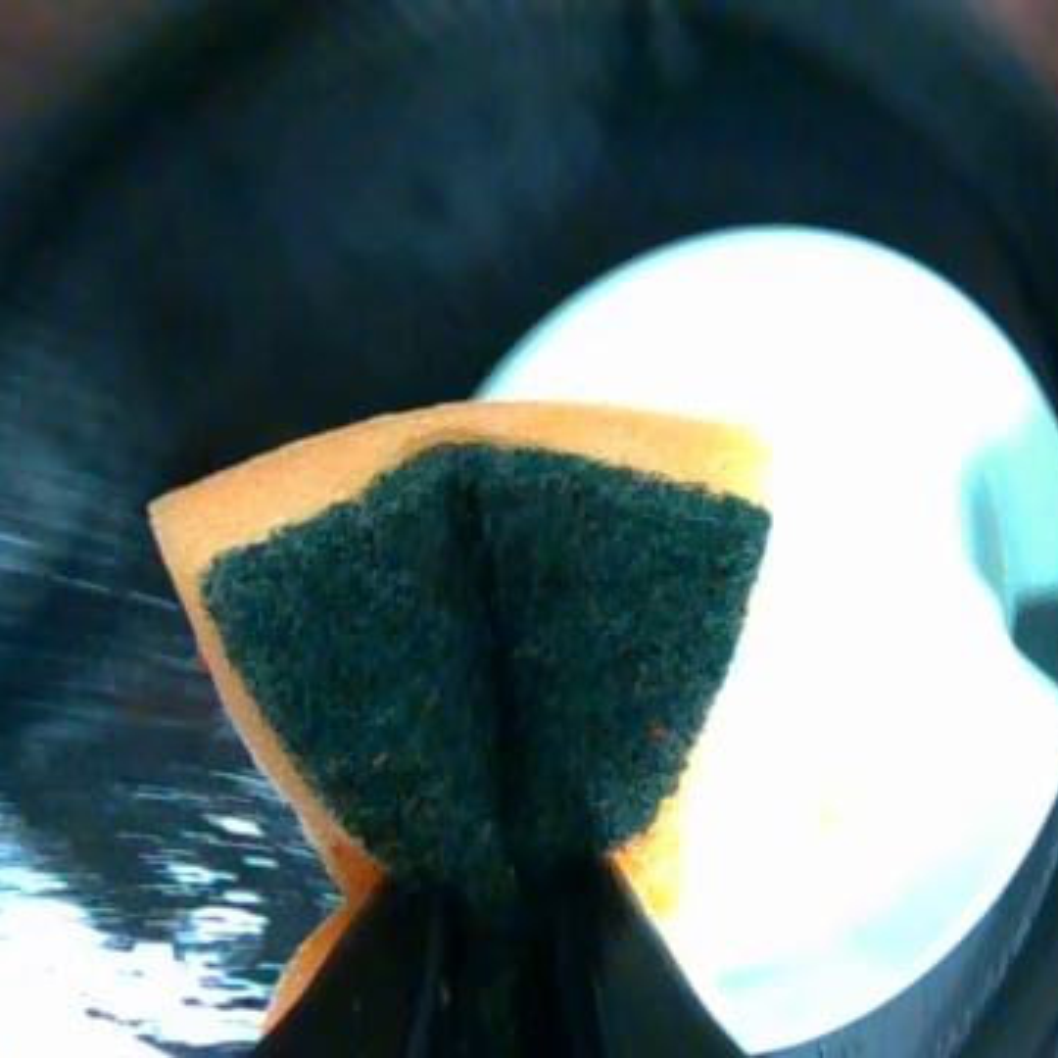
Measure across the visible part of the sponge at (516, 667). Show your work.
Real size ≈ 4.7 cm
Edges: (242, 733), (745, 614)
Size in pixels = sqrt((745 - 242)^2 + (733 - 614)^2) = 517 px
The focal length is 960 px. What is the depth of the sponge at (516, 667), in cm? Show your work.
Distance = focal length * real size / size in pixels = 960 * 4.7 / 517 = 8.7 cm
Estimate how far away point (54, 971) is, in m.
0.180
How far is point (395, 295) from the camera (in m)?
0.195
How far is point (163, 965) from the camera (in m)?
0.189
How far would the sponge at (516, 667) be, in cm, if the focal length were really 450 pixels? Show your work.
Distance = focal length * real size / size in pixels = 450 * 4.7 / 517 = 4.1 cm
